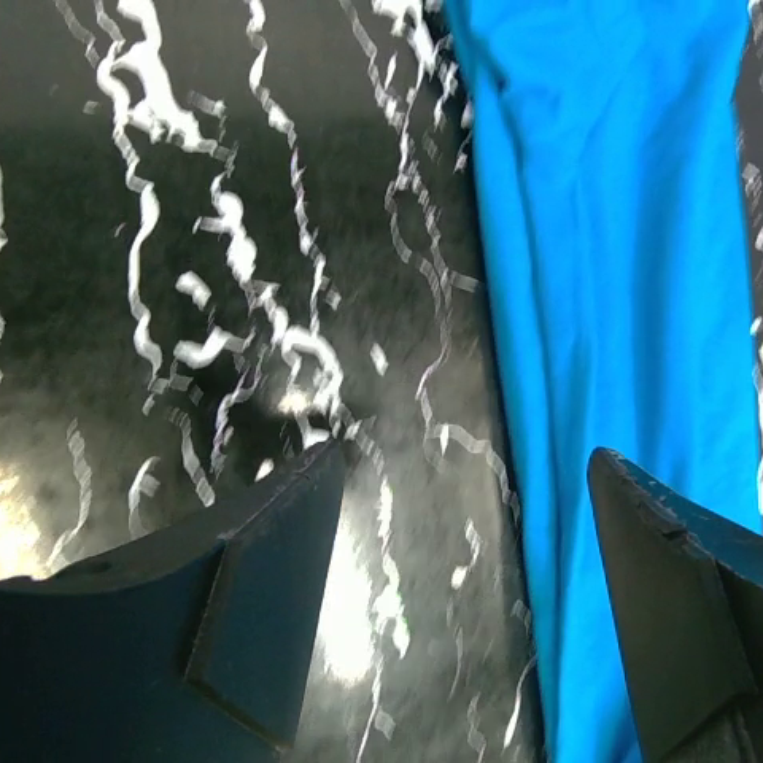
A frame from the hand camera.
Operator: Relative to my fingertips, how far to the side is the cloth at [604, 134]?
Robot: For the cloth at [604, 134]: 5.6 centimeters right.
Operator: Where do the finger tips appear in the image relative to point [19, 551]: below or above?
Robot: In the image, the finger tips are above point [19, 551].
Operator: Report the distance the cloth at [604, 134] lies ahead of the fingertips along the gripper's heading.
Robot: Around 17.1 centimeters forward.
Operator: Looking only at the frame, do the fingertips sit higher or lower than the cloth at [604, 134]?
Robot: The fingertips are lower in the frame.
